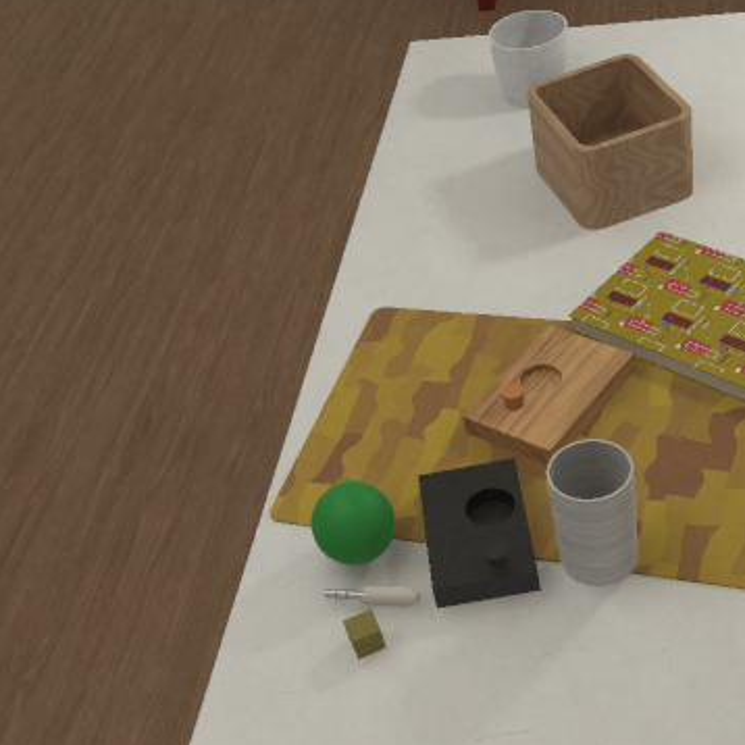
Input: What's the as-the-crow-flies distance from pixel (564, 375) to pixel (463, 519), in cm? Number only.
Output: 16.1
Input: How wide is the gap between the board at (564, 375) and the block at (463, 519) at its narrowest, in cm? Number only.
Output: 2.0
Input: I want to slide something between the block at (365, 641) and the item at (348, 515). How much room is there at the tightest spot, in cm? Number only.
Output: 4.1
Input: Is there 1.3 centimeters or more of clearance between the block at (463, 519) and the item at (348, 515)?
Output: Yes
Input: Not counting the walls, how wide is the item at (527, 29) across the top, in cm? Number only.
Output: 7.3
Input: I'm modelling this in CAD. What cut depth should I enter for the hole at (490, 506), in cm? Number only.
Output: 1.4
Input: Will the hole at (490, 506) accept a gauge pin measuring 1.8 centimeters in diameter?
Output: Yes
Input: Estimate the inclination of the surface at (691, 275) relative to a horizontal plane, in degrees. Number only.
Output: 0
